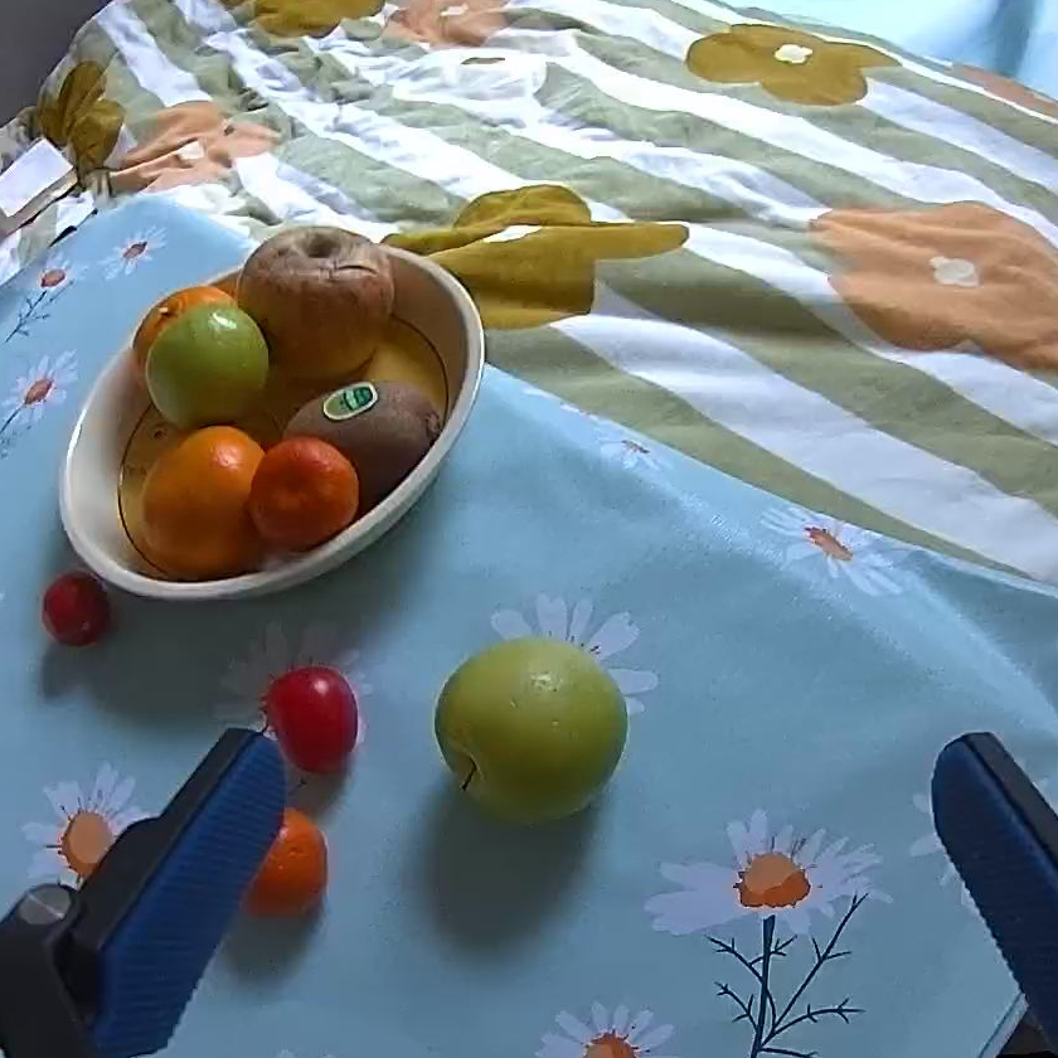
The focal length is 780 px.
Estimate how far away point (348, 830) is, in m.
0.232
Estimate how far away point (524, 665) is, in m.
0.213
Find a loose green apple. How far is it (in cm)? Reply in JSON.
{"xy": [532, 729], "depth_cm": 20.2}
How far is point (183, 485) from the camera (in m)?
0.250
